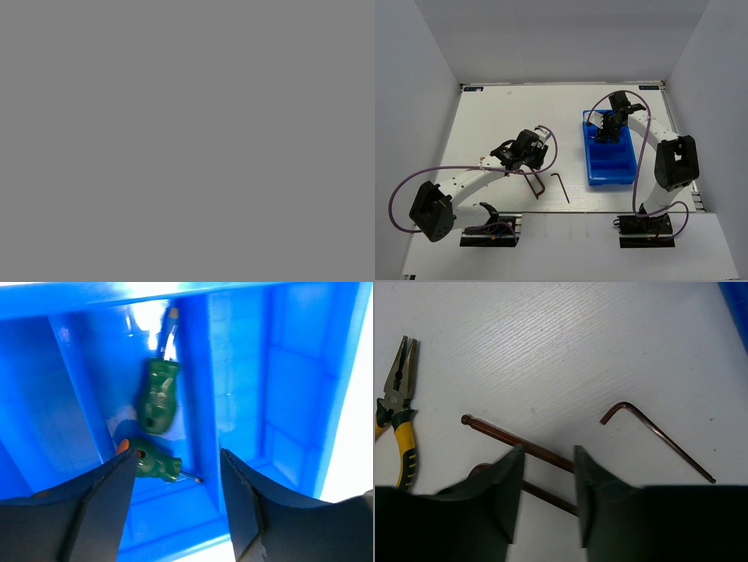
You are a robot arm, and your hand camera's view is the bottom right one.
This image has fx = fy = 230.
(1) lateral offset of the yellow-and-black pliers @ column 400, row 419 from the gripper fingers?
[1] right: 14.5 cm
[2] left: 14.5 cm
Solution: 2
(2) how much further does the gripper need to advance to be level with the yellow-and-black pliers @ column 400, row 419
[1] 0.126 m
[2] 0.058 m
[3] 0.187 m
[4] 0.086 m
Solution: 2
